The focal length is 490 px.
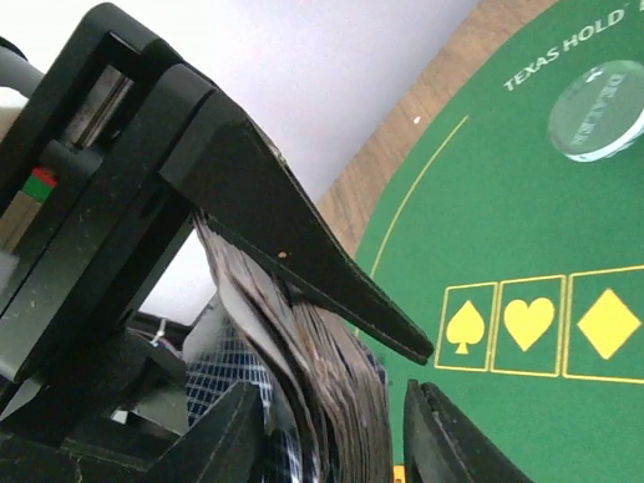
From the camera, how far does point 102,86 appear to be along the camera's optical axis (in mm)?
95

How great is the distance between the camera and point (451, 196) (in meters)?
0.369

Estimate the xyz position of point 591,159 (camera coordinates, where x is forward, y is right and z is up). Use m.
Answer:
(0.275, 0.154, 0.047)

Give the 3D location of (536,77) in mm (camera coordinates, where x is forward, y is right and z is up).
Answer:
(338, 151, 116)

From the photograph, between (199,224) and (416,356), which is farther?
(416,356)

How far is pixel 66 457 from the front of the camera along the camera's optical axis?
0.330 feet

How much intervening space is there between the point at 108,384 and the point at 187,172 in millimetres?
68

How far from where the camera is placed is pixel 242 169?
0.310 feet

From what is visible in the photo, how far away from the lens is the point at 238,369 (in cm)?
10.0

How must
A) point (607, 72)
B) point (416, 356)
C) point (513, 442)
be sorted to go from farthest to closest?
point (607, 72)
point (513, 442)
point (416, 356)

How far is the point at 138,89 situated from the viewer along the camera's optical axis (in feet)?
0.317

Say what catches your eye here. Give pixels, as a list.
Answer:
- clear dealer button [604, 110]

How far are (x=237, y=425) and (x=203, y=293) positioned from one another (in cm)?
71.1

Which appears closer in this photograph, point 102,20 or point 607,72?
point 102,20

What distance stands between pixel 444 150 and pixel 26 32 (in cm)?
41.5

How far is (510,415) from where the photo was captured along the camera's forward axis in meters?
0.263

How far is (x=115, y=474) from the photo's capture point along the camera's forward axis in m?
0.105

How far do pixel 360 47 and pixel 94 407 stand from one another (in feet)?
1.613
